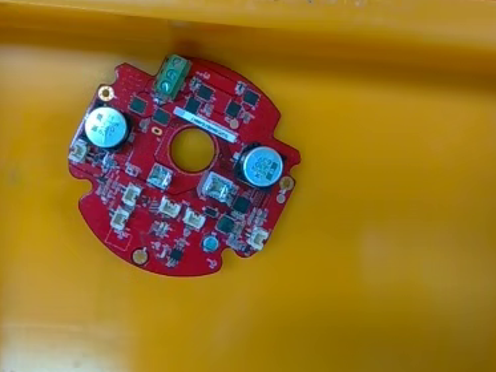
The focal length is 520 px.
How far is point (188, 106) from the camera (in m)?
0.22
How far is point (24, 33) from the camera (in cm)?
21.1
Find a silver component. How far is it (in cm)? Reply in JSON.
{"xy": [101, 125], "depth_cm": 19.8}
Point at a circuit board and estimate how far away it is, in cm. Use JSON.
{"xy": [137, 199], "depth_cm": 21.7}
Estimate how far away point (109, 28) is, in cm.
18.9
